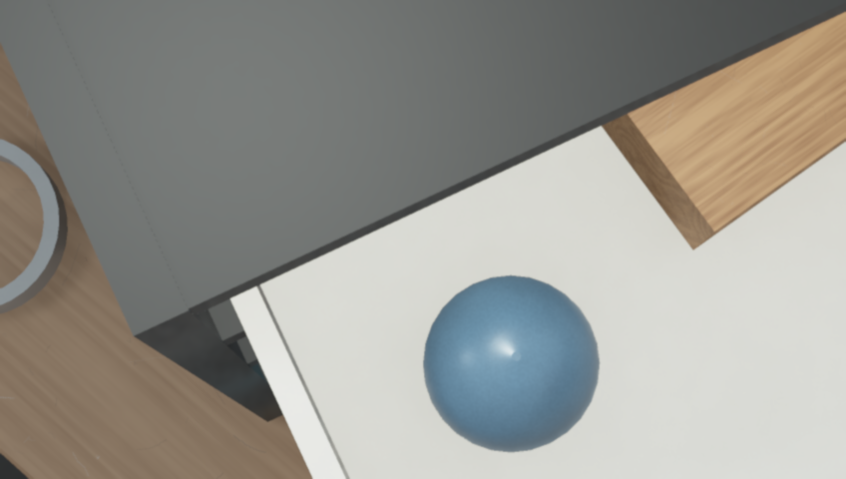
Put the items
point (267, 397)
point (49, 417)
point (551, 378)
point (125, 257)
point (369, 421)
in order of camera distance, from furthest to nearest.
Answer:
point (49, 417) > point (267, 397) > point (369, 421) > point (551, 378) > point (125, 257)

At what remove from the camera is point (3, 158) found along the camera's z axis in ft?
3.048

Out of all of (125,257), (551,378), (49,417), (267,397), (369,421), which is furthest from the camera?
(49,417)

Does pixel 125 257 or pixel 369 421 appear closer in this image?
pixel 125 257

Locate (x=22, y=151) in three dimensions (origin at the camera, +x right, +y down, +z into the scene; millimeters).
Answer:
(-205, -45, 921)

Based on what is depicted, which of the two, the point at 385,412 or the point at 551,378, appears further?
the point at 385,412

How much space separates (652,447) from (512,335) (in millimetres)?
75

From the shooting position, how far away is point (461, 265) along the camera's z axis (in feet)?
1.837

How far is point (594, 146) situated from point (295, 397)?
0.438 feet

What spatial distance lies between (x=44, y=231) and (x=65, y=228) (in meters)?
0.019

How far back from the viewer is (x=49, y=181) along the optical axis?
0.919 metres

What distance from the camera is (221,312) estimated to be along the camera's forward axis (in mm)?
560

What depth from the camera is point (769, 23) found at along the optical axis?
1.586ft

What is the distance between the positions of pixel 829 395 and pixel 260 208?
0.638 feet

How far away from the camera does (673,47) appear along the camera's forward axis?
0.482m

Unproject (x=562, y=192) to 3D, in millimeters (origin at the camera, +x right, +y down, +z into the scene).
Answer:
(44, -15, 564)

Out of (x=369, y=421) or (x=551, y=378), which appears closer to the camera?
(x=551, y=378)

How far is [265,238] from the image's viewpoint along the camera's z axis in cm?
47.4

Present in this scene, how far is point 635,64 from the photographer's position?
1.580ft

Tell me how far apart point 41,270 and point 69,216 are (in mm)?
41

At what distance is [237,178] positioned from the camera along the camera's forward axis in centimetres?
47.6

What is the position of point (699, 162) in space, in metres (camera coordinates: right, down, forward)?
(0.081, -0.023, 0.525)

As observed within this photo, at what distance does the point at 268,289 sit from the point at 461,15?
0.398 ft
